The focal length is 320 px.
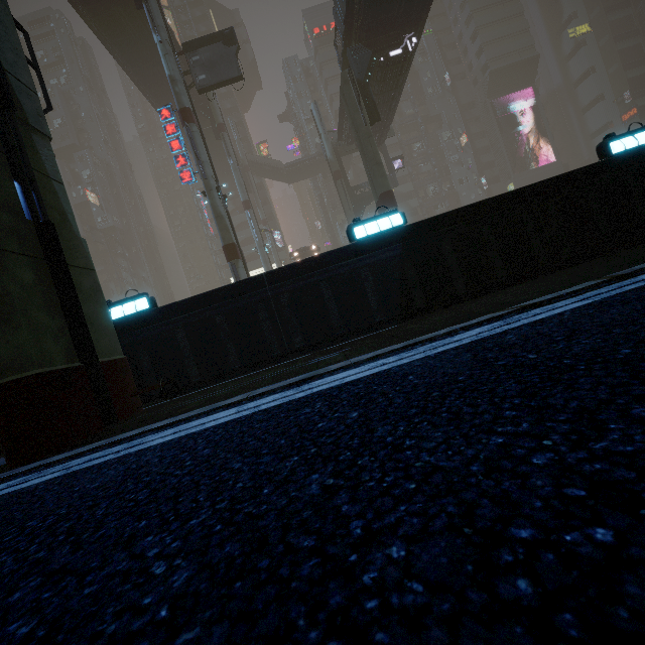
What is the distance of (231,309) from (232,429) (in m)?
4.81

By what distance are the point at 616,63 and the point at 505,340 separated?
100 metres

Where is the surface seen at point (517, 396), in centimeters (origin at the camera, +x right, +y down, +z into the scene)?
(82, 31, 136)

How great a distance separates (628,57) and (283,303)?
9988 centimetres

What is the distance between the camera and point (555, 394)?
4.16 feet

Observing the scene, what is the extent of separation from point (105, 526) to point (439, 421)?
5.03ft

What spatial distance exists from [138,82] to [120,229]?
1450 inches

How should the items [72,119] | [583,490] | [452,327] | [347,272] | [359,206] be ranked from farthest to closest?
1. [72,119]
2. [359,206]
3. [347,272]
4. [452,327]
5. [583,490]

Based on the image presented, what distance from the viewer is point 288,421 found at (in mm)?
2139

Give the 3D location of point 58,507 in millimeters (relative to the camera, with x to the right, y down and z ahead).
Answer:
(-1569, 1101, 1920)

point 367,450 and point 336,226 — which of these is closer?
point 367,450

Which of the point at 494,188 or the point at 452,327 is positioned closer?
the point at 452,327

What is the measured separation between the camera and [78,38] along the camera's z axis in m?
69.1

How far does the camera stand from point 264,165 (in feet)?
176

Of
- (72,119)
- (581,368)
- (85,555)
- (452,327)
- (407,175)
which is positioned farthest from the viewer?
(72,119)

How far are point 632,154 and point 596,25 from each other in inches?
3798

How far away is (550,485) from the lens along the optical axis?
79 cm

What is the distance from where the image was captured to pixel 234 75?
2162cm

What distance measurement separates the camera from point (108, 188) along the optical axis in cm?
6259

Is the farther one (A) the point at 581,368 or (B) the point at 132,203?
(B) the point at 132,203

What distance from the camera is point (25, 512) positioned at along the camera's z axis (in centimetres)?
204

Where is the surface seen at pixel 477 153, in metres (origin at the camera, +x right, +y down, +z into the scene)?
(30.09, -32.83, 62.72)

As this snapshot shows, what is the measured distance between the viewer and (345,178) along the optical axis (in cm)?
3700
